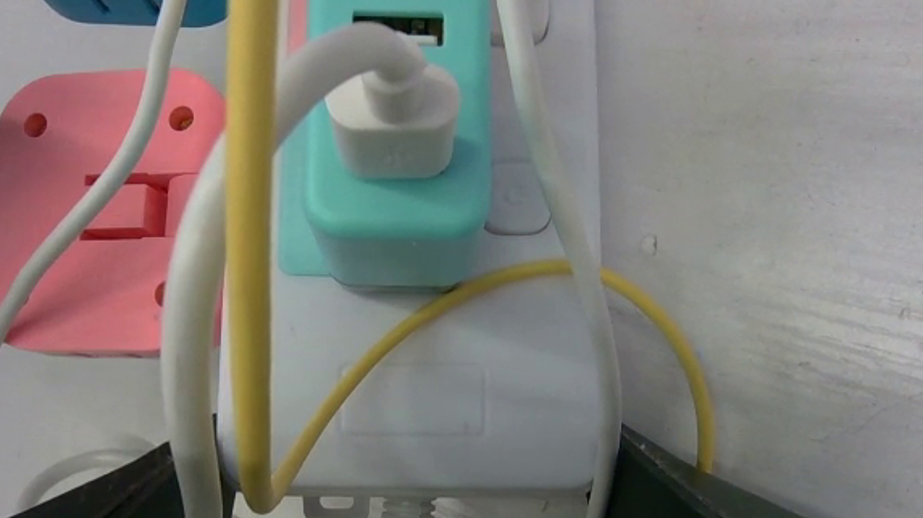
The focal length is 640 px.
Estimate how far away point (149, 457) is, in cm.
11.4
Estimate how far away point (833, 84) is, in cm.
13.0
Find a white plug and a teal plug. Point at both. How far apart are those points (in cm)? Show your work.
White plug: pixel (394, 126), depth ≈ 7.4 cm
Teal plug: pixel (391, 233), depth ≈ 8.5 cm
Offset in the image plane ≈ 1.0 cm
Depth offset = 8.5 − 7.4 = 1.1 cm
Total distance = √(offset in the image plane² + depth offset²) = √(1.0² + 1.1²) = 1.5 cm
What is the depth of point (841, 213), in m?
0.128
